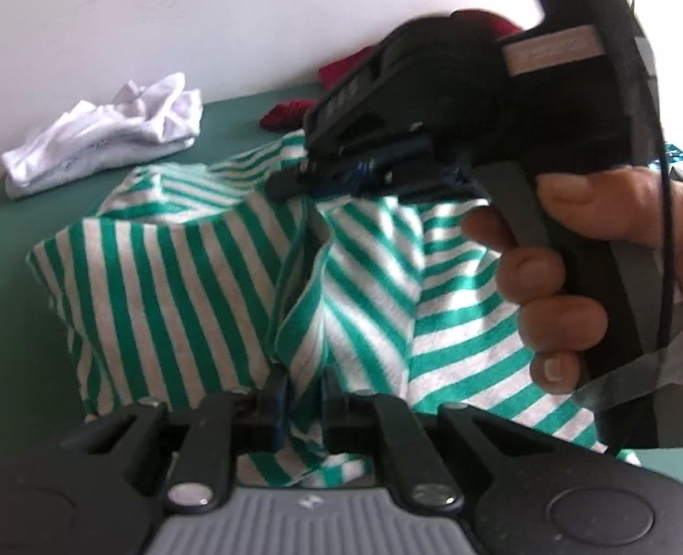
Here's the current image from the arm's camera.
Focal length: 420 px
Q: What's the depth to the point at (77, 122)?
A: 37.4 cm
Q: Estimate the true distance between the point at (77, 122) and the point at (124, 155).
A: 8.3 cm
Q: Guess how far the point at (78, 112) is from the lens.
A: 39.2 cm
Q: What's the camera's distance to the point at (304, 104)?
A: 42.4 cm
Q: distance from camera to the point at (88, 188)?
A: 36.4 cm
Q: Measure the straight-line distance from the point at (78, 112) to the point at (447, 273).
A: 45.0 cm
